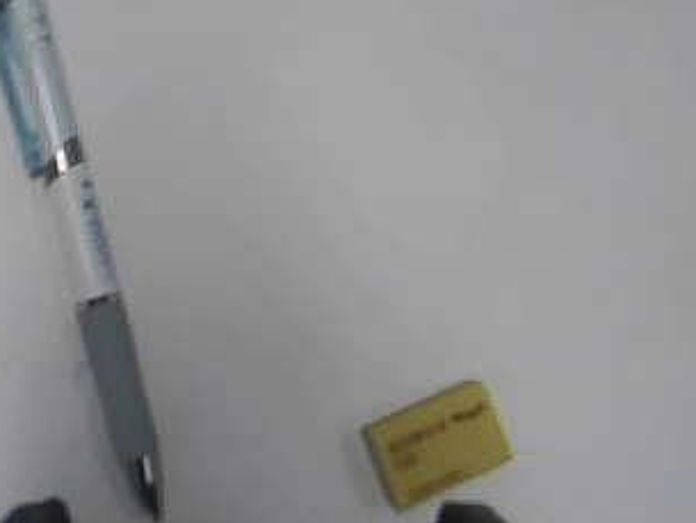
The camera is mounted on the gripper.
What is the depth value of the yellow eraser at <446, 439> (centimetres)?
27.6 centimetres
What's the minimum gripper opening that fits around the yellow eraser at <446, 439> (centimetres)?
2.2 centimetres
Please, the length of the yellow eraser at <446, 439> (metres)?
0.033 metres
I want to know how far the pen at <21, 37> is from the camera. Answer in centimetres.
27.3 centimetres
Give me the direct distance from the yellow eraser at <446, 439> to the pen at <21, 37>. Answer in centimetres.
14.3 centimetres
